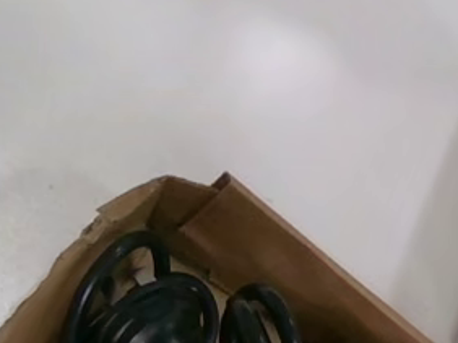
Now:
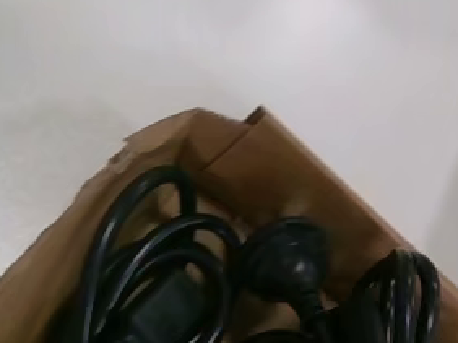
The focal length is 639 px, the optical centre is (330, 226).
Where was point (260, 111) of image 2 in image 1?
[226, 176]
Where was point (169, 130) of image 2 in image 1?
[139, 198]
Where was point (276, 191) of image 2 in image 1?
[246, 248]
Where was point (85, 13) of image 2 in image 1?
[60, 82]
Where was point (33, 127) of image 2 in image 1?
[12, 195]
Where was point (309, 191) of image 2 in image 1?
[276, 247]
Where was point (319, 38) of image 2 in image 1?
[287, 90]
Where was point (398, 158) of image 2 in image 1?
[367, 202]
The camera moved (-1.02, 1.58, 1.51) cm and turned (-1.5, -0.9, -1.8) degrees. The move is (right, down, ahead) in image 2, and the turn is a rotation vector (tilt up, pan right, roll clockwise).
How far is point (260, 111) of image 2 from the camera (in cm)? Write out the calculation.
Same point in image 1: (226, 176)
Lens distortion: small
With the camera's turn undone = (226, 176) rotated by (1.5, 0.9, 1.8) degrees = (238, 156)
Parallax in y = 156 − 111 = 45 px
Pixels from centre = 156 − 226 = -70 px
Depth = (focal length × move down − pixels from centre × move ahead) ÷ parallax = (639 × 1.58 − (-70) × 1.51) ÷ 45 = (1009.62 − (-105.7)) ÷ 45 = 1115.32 ÷ 45 = 24.8 cm
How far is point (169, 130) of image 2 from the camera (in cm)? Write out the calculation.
Same point in image 1: (139, 198)
Lens distortion: small
With the camera's turn undone = (139, 198) rotated by (1.5, 0.9, 1.8) degrees = (151, 176)
Parallax in y = 176 − 130 = 46 px
Pixels from centre = 176 − 226 = -50 px
Depth = (focal length × move down − pixels from centre × move ahead) ÷ parallax = (639 × 1.58 − (-50) × 1.51) ÷ 46 = (1009.62 − (-75.5)) ÷ 46 = 1085.12 ÷ 46 = 23.6 cm
